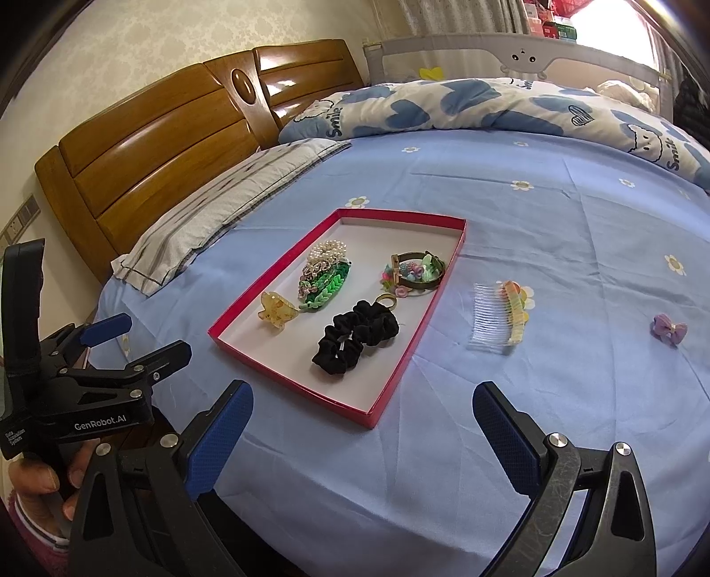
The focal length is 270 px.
With the camera at the origin and axes x right, y down, z forward, what are the coordinates of the black scrunchie in millimeters?
(7, 19, 254)
